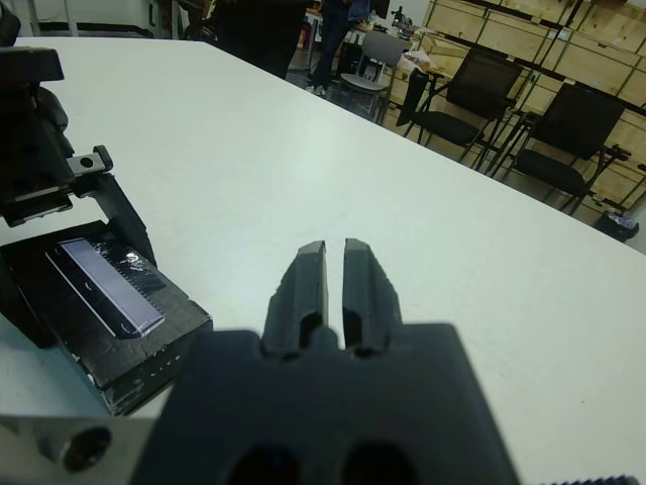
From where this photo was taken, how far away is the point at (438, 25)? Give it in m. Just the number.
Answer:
2.19
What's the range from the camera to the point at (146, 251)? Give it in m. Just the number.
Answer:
0.19
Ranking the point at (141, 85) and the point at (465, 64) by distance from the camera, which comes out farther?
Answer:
point at (465, 64)
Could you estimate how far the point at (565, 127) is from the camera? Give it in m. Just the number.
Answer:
1.74
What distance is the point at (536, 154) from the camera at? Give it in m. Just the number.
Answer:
1.84
